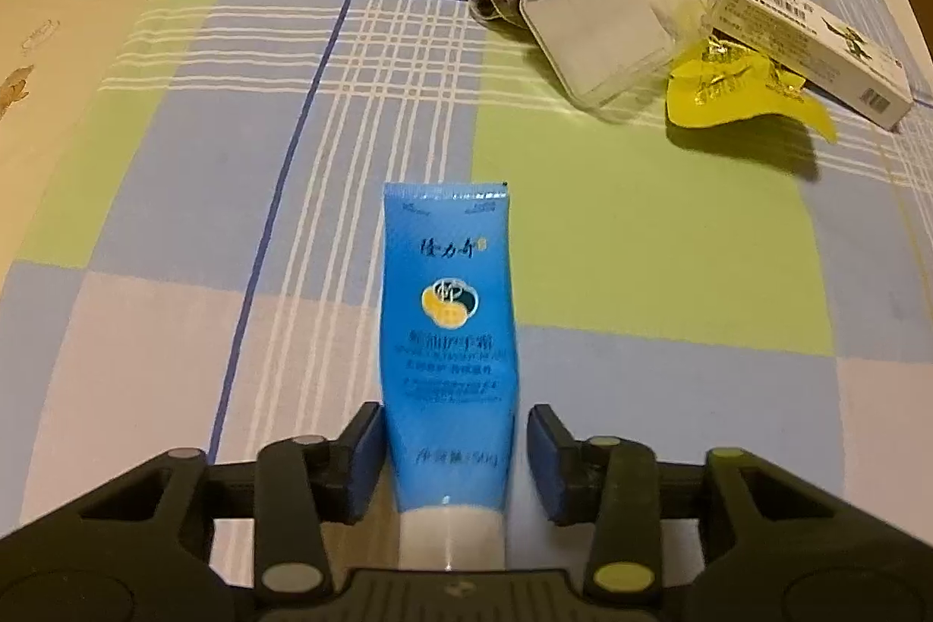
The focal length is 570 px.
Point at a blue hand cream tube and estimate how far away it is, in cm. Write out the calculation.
Position in the image: (449, 370)
Opposite edges: (381, 376), (517, 376)
Size in pixels = 517 - 381 = 136 px
Physical size ≈ 3.8 cm
Distance = focal length × physical size / size in pixels = 570 × 3.8 / 136 = 15.9 cm
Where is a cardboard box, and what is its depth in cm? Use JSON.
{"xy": [753, 7], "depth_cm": 23.1}
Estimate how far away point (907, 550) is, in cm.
5.0
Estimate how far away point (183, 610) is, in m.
0.050
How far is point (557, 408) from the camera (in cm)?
17.8
